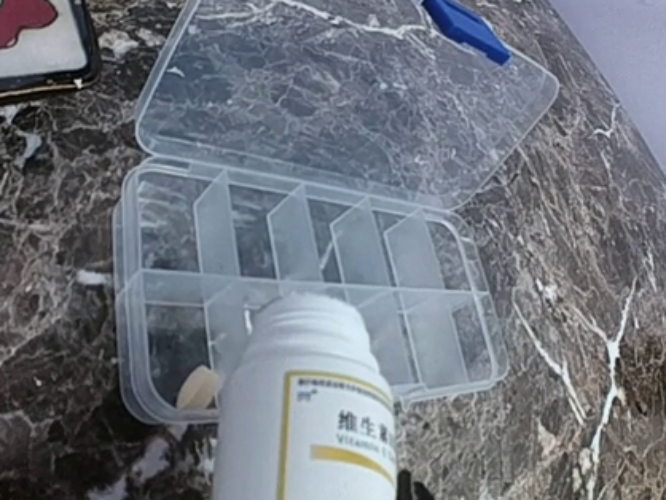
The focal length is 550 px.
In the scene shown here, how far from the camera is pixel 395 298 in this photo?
18.0 centimetres

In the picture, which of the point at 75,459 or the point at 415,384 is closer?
the point at 75,459

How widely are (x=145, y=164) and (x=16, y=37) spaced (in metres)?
0.05

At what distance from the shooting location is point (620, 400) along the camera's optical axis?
267 mm

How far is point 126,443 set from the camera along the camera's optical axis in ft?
0.37

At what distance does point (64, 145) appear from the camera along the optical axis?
134 mm

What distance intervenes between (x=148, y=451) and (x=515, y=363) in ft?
0.51

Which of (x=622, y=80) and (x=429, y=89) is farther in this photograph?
(x=622, y=80)

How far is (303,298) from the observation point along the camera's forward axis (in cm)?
11.0

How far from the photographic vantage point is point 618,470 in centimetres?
23.9

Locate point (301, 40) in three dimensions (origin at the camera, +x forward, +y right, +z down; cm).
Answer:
(12.1, -0.7, -4.9)

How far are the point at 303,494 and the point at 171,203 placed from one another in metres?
0.09

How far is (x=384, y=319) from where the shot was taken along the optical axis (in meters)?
0.17

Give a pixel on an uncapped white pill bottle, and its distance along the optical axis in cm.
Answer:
(305, 457), 8.1 cm

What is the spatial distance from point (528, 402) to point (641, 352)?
15.4cm

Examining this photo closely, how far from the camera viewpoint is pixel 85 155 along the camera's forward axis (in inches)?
5.39

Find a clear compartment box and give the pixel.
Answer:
[432,298]

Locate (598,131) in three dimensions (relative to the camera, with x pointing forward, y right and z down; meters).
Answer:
(0.456, 0.246, -0.106)

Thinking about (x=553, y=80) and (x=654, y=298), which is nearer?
(x=553, y=80)
